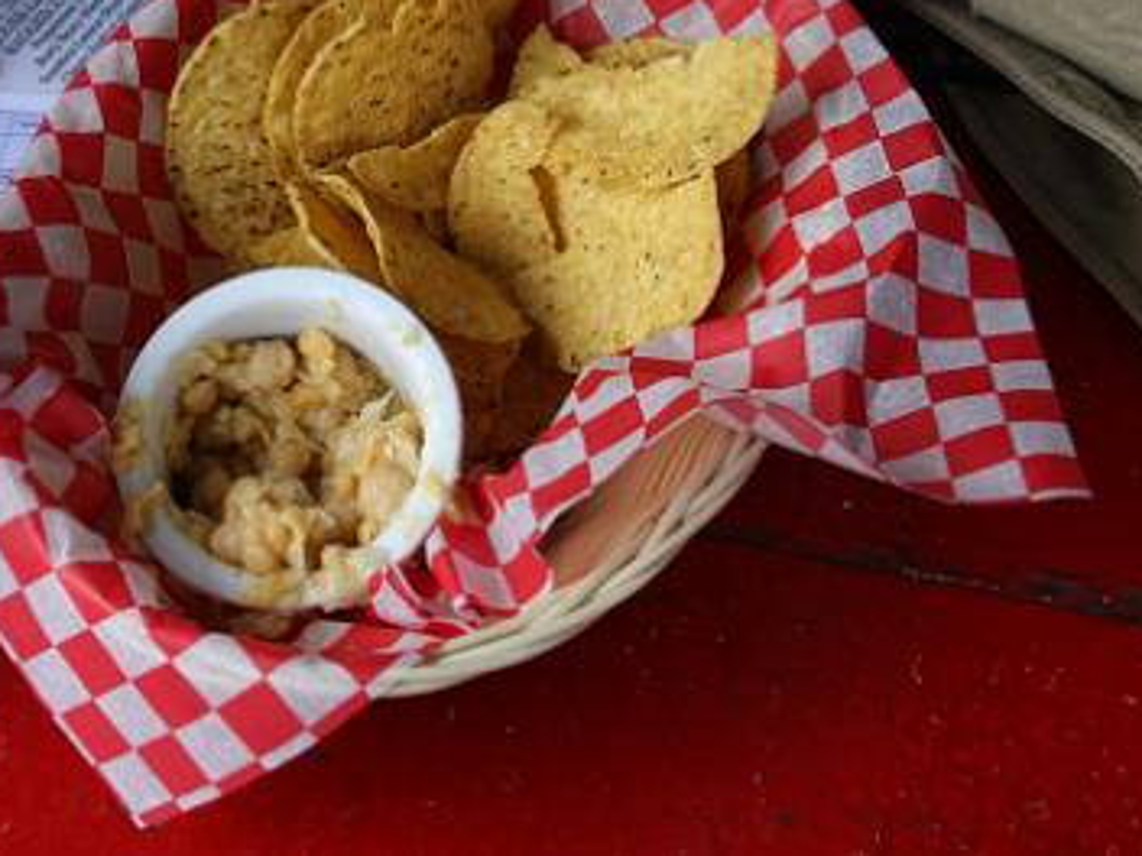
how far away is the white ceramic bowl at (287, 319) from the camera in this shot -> Its depth is about 67.3cm.
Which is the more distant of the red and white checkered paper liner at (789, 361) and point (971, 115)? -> Probably point (971, 115).
